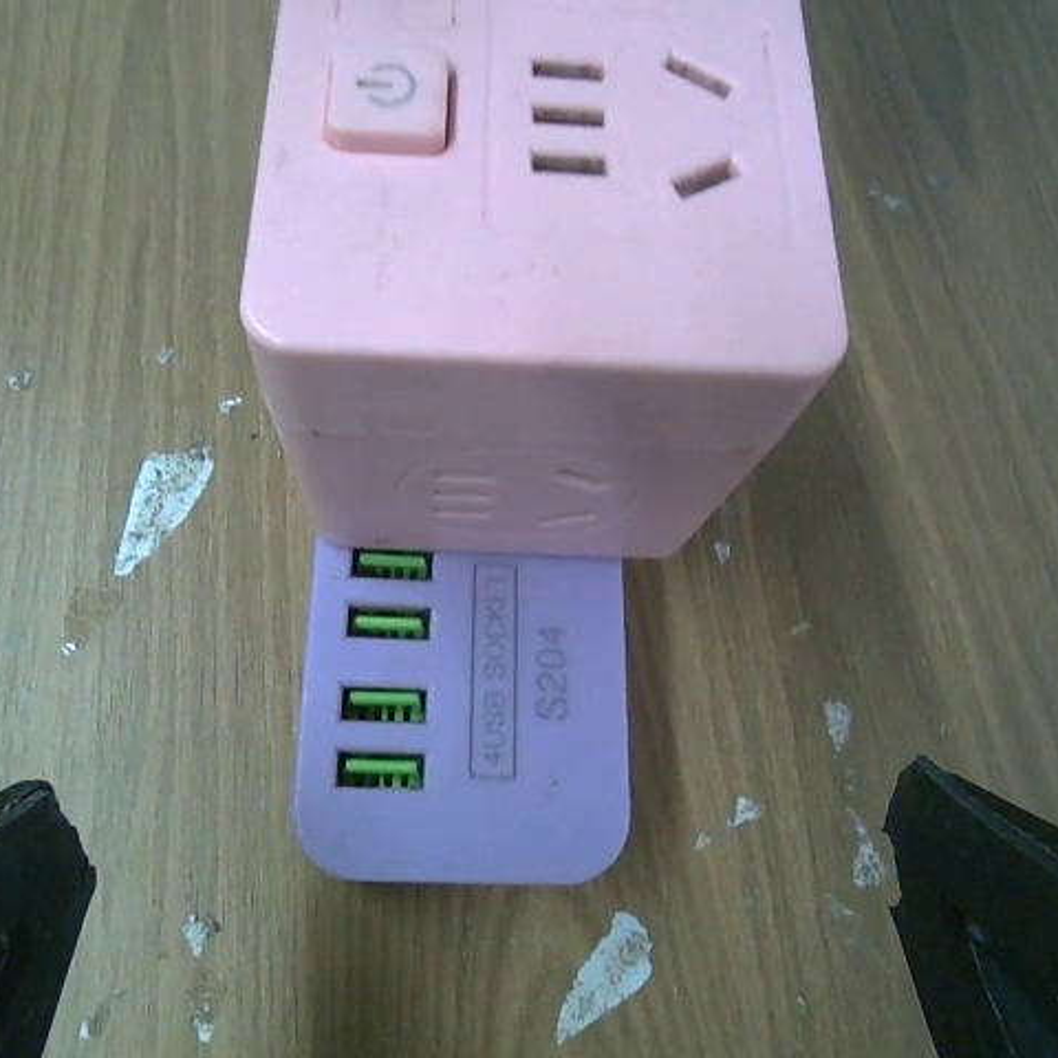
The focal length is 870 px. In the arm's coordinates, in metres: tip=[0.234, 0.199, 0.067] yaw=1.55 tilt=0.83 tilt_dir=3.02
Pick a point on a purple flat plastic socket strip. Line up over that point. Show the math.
Purple flat plastic socket strip: at (470, 728)
Spot straight below the gripper: (465, 836)
Error right in the image ≈ 0.001 m
Error up in the image ≈ 0.015 m
Image right, in the arm's axes = (cos(yaw), sin(yaw)) = (cos(1.55), sin(1.55)) = (0.021, 1.000)
Image up, in the arm's axes = (-sin(yaw), cos(yaw)) = (-1.000, 0.021)
Move = error right × image right + error up × image up = 0.001 × (0.021, 1.000) + 0.015 × (-1.000, 0.021) = (-0.015, 0.001) m
Goal = tip + move = (0.234, 0.199) + (-0.015, 0.001) = (0.219, 0.200) m
Distance to move = √((-0.015)² + 0.001²) = 0.015 m
Lined up before moving (within 0.02 m)? 0.015 < 0.02, so yes
